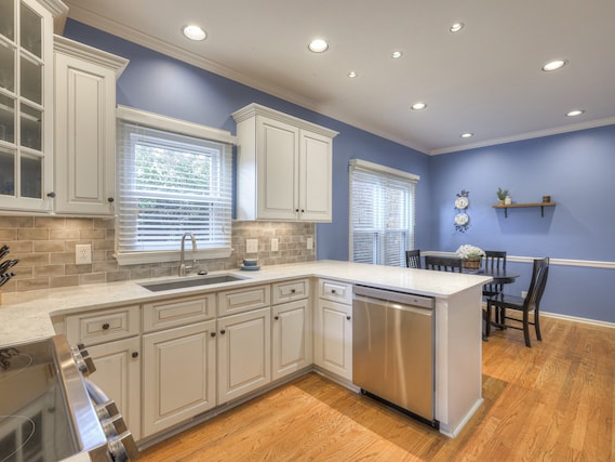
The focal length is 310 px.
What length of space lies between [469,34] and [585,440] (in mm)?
2839

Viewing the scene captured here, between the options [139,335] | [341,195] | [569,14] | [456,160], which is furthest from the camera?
[456,160]

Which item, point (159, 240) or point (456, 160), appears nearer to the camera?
point (159, 240)

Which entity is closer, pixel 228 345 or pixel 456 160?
pixel 228 345

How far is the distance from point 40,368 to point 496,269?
445 cm

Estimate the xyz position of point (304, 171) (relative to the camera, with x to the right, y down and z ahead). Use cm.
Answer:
(-3, -58, 300)

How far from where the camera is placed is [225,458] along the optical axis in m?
1.76

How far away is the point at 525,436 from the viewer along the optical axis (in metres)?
1.97

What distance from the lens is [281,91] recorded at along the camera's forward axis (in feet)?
10.4

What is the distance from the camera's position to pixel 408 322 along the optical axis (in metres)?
2.04

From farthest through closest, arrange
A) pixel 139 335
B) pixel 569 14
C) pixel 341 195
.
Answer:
pixel 341 195, pixel 569 14, pixel 139 335

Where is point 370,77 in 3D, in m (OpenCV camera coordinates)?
(0.60, -1.48, 2.96)

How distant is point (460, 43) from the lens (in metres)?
2.41

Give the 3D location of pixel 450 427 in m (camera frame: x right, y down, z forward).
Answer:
(0.90, 1.24, 1.95)

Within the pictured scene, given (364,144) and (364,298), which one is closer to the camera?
(364,298)

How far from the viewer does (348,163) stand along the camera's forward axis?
13.0ft

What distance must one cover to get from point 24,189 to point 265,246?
1.90 meters

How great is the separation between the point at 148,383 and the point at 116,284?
2.36 ft

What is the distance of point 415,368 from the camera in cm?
202

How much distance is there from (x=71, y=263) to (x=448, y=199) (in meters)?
5.43

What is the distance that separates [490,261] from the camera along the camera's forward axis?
4782 millimetres

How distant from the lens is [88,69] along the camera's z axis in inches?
70.6

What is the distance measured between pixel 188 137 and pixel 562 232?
501 centimetres
